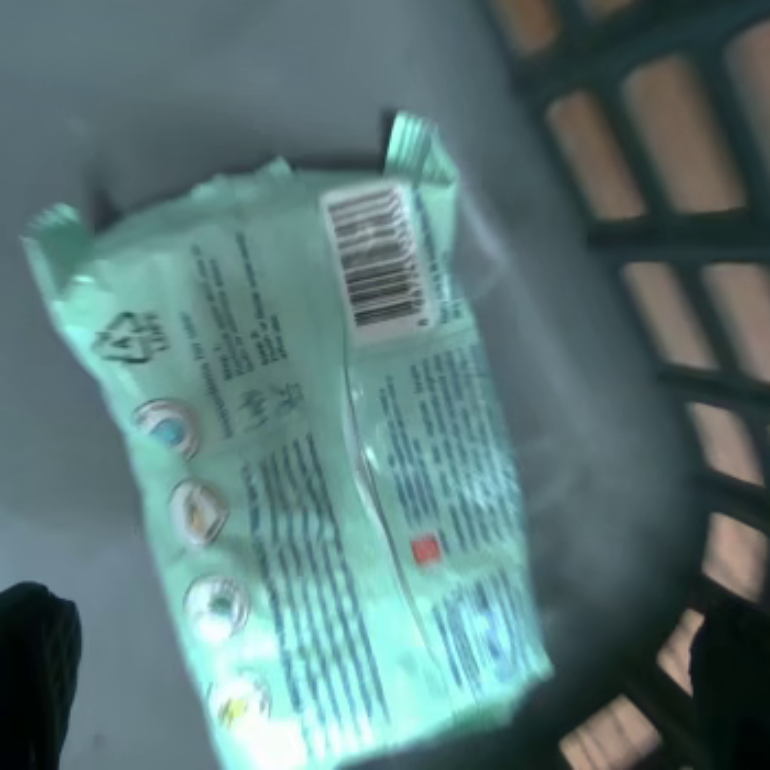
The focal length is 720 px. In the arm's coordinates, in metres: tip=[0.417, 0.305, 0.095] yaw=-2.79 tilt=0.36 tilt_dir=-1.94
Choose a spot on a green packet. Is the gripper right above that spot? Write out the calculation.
Green packet: at (260, 315)
Where the gripper would land: (331, 539)
Error right in the image ≈ -0.011 m
Error up in the image ≈ 0.038 m
Image right, in the arm's axes = (cos(yaw), sin(yaw)) = (cos(-2.79), sin(-2.79)) = (-0.939, -0.344)
Image up, in the arm's axes = (-sin(yaw), cos(yaw)) = (0.344, -0.939)
Move = error right * image right + error up * image up = -0.011 * (-0.939, -0.344) + 0.038 * (0.344, -0.939) = (0.023, -0.032) m
Goal = tip + move = (0.417, 0.305) + (0.023, -0.032) = (0.440, 0.273) m
Distance to move = sqrt(0.023^2 + (-0.032)^2) = 0.039 m
Lined up (within 0.02 m)? 0.039 >= 0.02, so no
